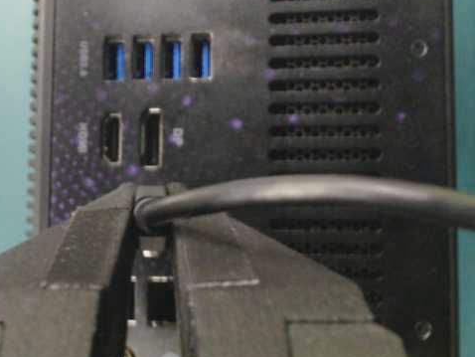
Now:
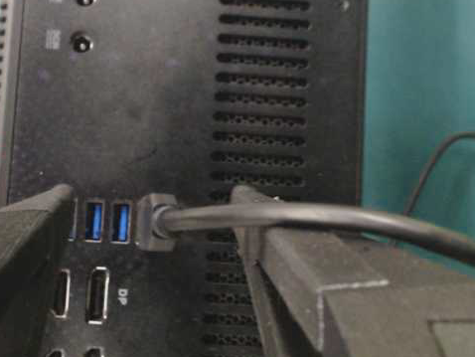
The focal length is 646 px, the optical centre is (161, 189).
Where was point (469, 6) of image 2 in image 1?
out of view
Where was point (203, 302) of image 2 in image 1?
[267, 138]
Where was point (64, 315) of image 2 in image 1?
[117, 161]
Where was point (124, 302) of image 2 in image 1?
[180, 144]
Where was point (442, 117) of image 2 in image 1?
out of view
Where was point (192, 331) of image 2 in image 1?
[256, 170]
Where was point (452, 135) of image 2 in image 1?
out of view
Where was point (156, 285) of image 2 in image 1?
[214, 123]
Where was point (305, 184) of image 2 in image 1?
out of view
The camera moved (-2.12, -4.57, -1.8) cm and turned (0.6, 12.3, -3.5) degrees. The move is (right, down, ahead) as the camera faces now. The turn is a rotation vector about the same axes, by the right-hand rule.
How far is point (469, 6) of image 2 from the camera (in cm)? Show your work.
Match in image 1: out of view, so can't triangulate
Depth by eye ≈ 40.1 cm
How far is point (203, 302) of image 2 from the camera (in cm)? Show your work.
Match in image 1: (267, 138)
Lens distortion: small
With the camera's turn undone = (267, 138) rotated by (-0.6, -12.3, 3.5) degrees = (130, 148)
Disparity in y = 148 - 302 = -154 px
Pixels from centre = 148 - 189 = -41 px
Depth = (focal length · move down - pixels from centre · move ahead) / disparity = (646 · (-4.57) - (-41) · (-1.8)) / (-154) = (-2952.22 - 73.8) / (-154) = -3026.02 / (-154) = 19.6 cm
